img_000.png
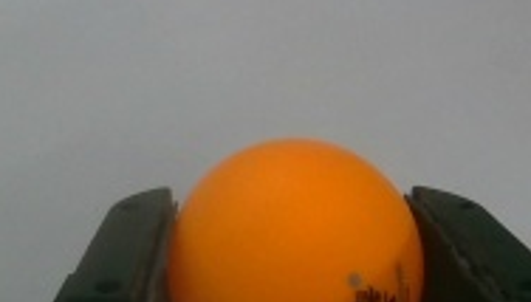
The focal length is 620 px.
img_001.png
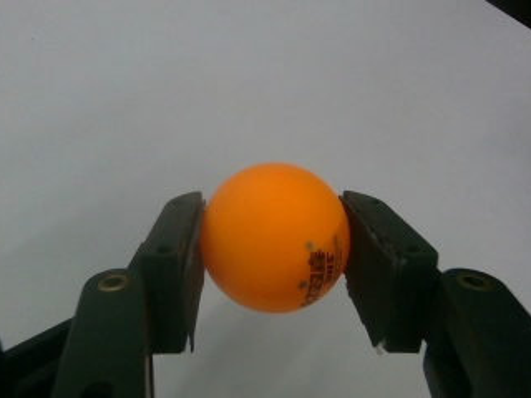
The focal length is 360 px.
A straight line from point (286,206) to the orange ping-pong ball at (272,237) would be 0.7 cm long.
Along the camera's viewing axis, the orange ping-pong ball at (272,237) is 7.0 cm out.
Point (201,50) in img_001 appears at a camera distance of 24.7 cm.
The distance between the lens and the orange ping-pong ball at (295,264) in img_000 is 6.9 cm.
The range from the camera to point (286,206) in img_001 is 7.1 cm.
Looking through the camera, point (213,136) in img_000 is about 23.0 cm away.
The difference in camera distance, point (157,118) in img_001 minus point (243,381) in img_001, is 5.6 cm.
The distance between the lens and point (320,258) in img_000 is 6.9 cm.
